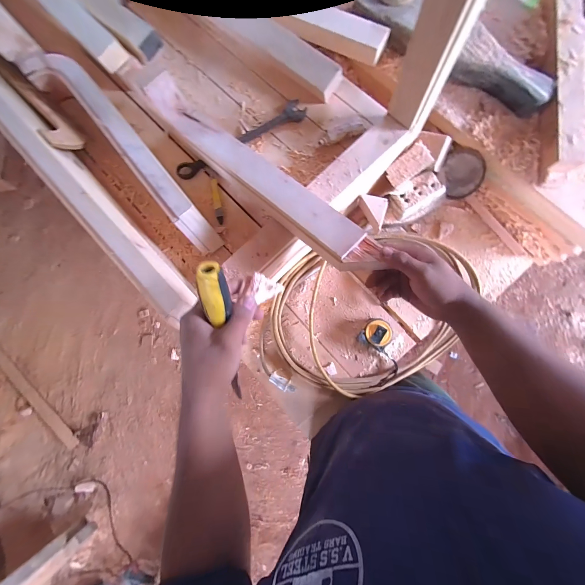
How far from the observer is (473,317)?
32.7 cm

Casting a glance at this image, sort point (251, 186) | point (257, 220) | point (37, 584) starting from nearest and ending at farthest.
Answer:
point (251, 186) < point (257, 220) < point (37, 584)

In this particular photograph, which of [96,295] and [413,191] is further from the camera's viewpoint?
[96,295]

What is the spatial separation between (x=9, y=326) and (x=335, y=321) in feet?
6.656

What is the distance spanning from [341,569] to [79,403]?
1.840m

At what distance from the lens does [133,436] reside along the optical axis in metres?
1.423

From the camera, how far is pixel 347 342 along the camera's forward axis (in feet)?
1.832

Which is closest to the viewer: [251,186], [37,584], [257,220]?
[251,186]

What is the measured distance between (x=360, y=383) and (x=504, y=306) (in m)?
1.305

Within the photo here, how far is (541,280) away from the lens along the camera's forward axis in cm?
137.3

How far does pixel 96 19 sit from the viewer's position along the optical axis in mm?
550

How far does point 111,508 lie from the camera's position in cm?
132.8

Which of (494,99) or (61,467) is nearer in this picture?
(494,99)

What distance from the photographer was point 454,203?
588mm

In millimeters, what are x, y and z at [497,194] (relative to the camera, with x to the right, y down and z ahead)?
(441, -210, 556)

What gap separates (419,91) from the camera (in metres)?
0.404

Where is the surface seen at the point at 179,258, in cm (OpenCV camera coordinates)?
(-22.4, -6.7, 51.4)

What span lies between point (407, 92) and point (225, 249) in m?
0.410

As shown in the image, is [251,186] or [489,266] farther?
[489,266]

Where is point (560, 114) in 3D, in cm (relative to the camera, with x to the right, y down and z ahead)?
(48.6, -32.3, 46.8)

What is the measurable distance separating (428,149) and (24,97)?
905 mm

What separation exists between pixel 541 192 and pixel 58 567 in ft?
7.452

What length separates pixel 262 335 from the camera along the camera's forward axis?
1.868 feet
